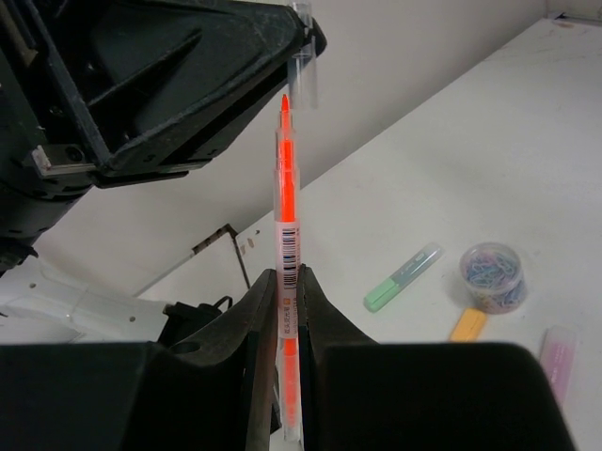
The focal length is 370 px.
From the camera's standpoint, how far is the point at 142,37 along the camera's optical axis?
0.432 feet

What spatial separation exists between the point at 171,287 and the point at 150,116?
2.092 feet

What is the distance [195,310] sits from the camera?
1.401ft

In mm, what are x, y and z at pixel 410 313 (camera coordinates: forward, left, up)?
(445, -129, -102)

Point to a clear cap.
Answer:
(303, 83)

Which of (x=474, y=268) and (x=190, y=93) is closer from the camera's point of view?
(x=190, y=93)

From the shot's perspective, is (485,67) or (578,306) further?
(485,67)

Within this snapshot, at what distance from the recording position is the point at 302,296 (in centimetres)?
11.1

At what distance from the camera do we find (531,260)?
1.347 ft

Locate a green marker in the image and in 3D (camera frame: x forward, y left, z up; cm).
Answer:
[403, 276], at (46.9, -12.8, -6.1)

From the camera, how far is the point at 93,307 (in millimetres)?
409

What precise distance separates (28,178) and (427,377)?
204 millimetres

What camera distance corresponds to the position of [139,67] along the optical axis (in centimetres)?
13.3

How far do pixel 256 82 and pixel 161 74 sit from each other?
36 mm

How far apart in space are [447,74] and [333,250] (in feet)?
1.395

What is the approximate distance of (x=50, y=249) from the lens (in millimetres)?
670

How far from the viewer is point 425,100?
2.385ft

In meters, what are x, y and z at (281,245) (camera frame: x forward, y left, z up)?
(0.137, 0.008, -0.006)

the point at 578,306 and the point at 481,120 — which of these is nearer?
the point at 578,306

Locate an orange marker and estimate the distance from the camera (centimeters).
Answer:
(284, 201), 13.8 centimeters
